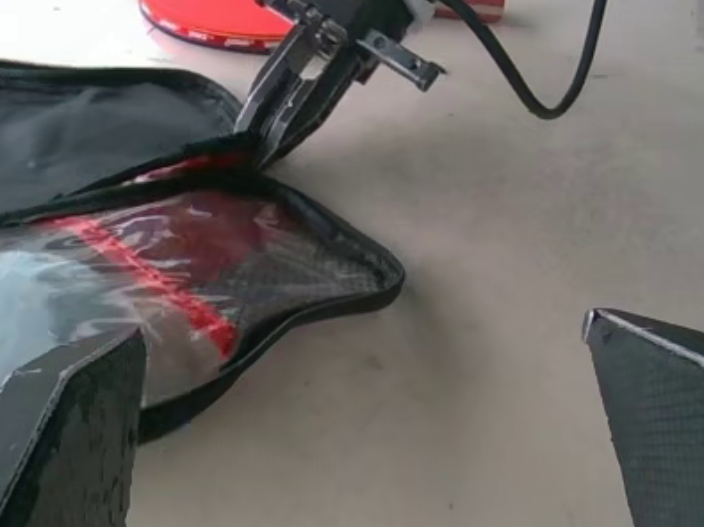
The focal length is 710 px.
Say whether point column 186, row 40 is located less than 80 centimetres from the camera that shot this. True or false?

True.

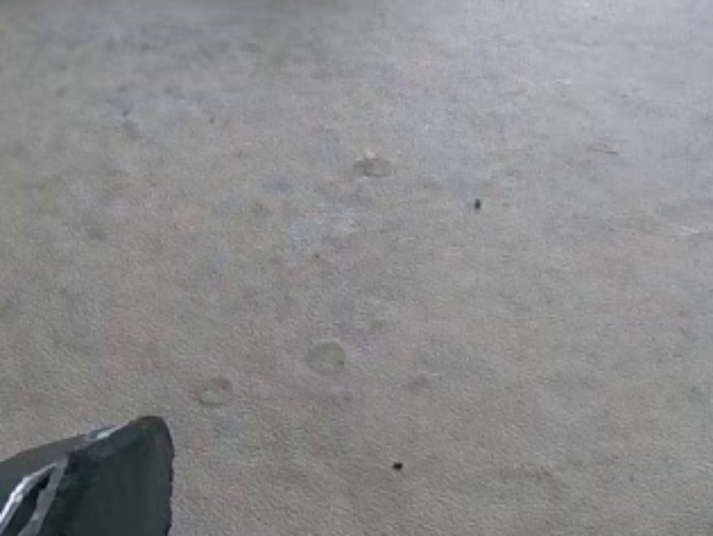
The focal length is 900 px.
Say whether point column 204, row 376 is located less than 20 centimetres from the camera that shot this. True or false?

True.

